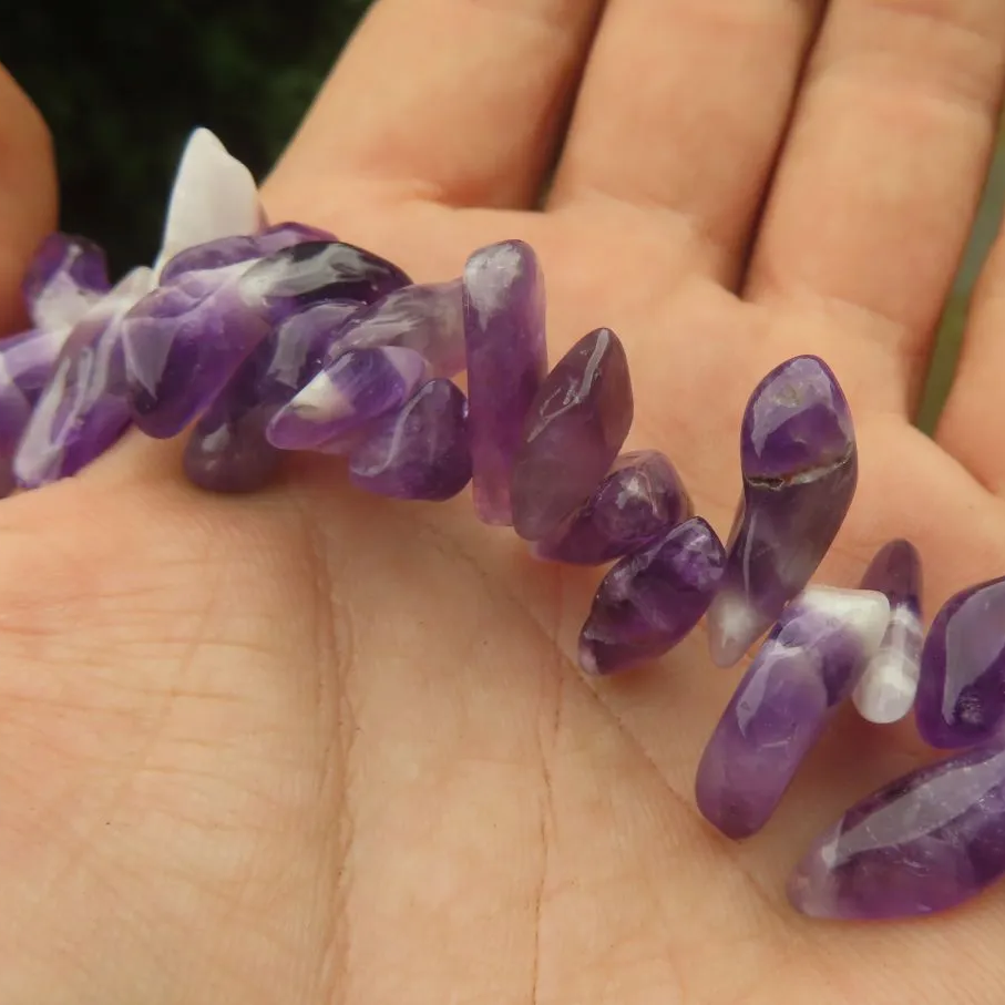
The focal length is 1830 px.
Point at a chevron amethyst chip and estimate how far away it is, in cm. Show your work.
Pixel: (785, 499)
Opposite edges: (729, 665), (820, 359)
Size in pixels = sqrt((820 - 729)^2 + (665 - 359)^2) = 319 px
True size ≈ 2.4 cm
Depth = focal length * true size / size in pixels = 1830 * 2.4 / 319 = 13.8 cm
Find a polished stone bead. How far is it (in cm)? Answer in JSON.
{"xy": [959, 819], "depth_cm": 13.1}
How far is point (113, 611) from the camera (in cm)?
13.5
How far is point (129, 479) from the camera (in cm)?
14.6
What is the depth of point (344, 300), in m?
0.147
